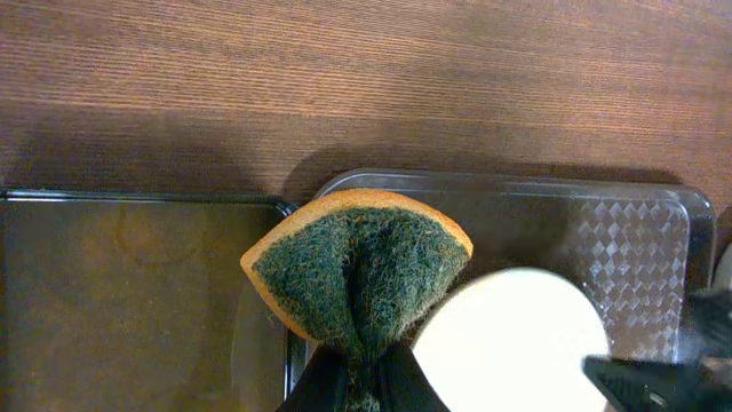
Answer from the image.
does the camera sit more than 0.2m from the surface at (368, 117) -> yes
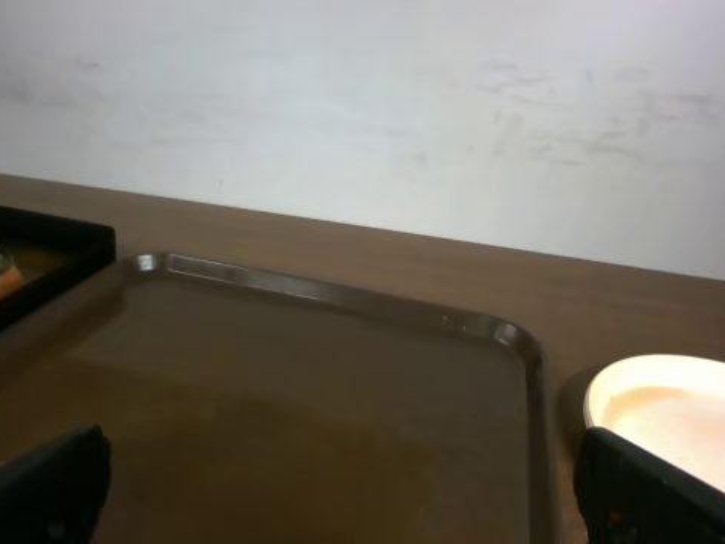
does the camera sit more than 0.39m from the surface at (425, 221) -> yes
